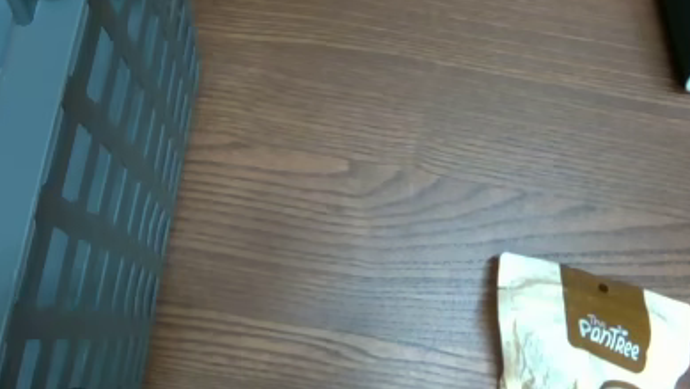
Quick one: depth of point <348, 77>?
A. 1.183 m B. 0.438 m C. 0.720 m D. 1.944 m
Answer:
B.
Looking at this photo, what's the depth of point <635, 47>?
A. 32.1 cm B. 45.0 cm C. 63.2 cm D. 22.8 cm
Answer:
B.
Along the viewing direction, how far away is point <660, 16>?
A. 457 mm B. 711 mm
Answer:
A.
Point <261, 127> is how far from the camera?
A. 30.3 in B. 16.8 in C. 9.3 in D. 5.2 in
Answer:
B.
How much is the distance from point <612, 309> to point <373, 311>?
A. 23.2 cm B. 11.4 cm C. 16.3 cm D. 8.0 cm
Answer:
C.
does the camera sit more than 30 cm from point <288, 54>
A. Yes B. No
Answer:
A.
